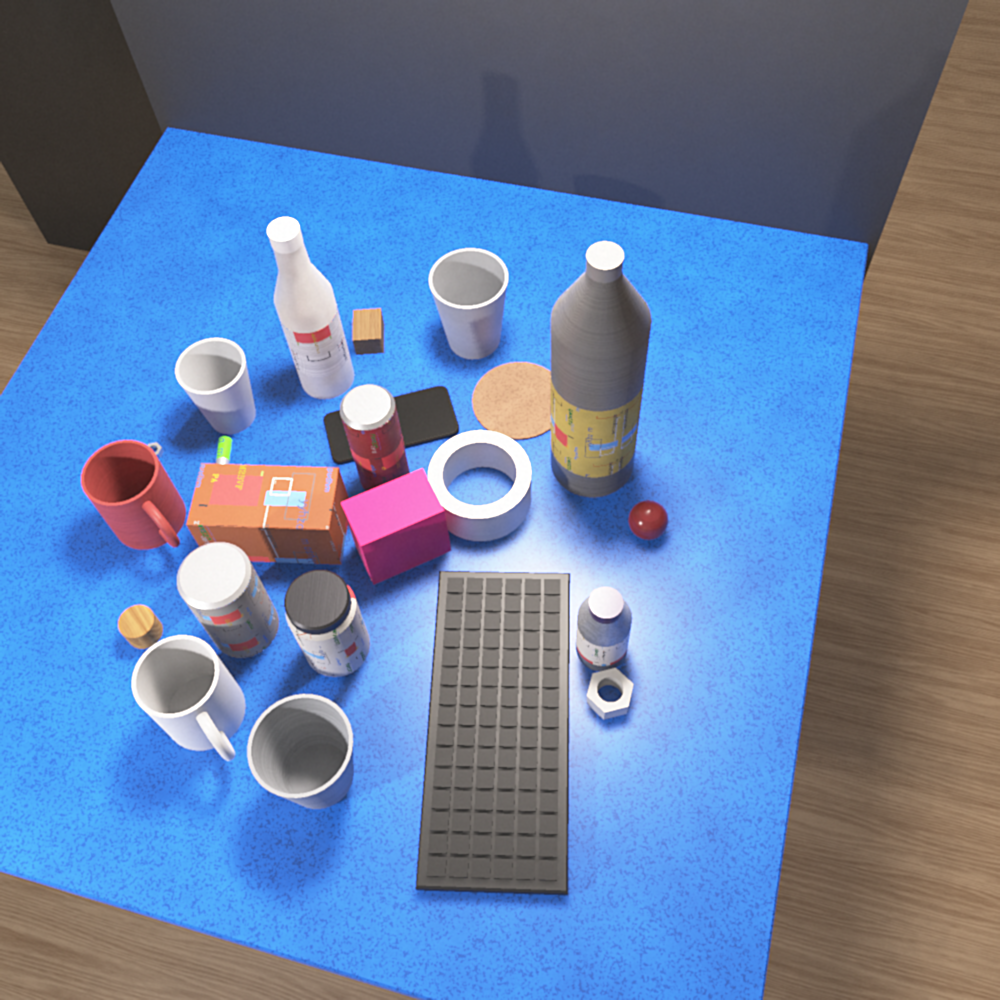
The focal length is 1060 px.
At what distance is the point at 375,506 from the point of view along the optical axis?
1.01m

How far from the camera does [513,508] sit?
3.434ft

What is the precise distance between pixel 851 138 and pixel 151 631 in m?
0.89

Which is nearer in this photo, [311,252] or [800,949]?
[311,252]

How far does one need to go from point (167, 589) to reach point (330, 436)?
233 millimetres

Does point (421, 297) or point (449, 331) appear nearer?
point (449, 331)

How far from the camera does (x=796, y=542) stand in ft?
3.49

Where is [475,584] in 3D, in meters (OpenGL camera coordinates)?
(-0.024, -0.083, -1.036)

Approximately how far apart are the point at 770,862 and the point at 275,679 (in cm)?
48.0

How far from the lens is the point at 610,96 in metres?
1.18

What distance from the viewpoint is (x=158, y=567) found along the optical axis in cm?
107.9

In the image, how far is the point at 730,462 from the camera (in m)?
1.11

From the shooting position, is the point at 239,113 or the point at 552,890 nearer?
the point at 552,890

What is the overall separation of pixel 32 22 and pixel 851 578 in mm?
1829

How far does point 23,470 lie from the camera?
45.13 inches

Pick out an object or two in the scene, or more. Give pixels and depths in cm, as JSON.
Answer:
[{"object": "keyboard", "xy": [498, 736], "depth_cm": 96.1}, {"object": "mug", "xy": [182, 686], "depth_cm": 100.9}]

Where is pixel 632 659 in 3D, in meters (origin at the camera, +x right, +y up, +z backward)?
(0.126, -0.152, -1.008)

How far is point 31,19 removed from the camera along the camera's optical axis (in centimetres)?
192.6
